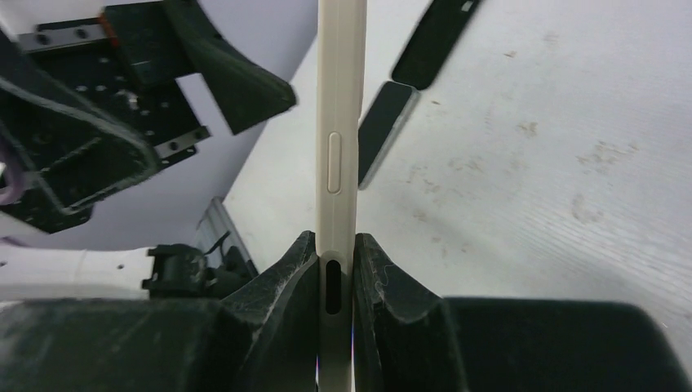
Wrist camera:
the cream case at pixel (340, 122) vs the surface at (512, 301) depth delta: 6.4 centimeters
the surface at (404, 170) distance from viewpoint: 42.1 centimeters
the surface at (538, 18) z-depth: 36.0 centimeters
